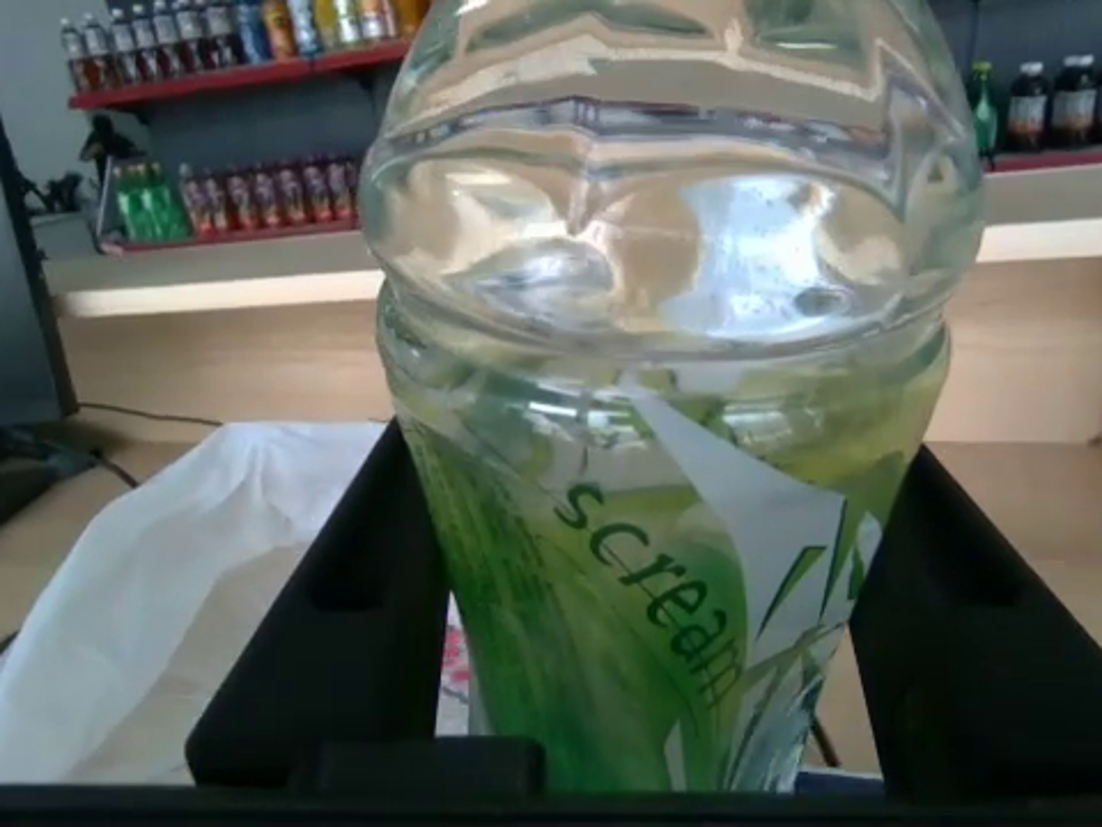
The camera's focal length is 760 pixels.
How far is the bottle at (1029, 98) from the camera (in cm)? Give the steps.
Actual size ≈ 18.3 cm
Opposite edges: (1023, 149), (1034, 62)
Apparent size = sqrt((1034 - 1023)^2 + (149 - 62)^2) = 88 px
Depth = focal length * actual size / apparent size = 760 * 18.3 / 88 = 158.0 cm
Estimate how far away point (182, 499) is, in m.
0.387
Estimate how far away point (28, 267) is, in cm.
49.2
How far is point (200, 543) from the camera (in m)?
0.410
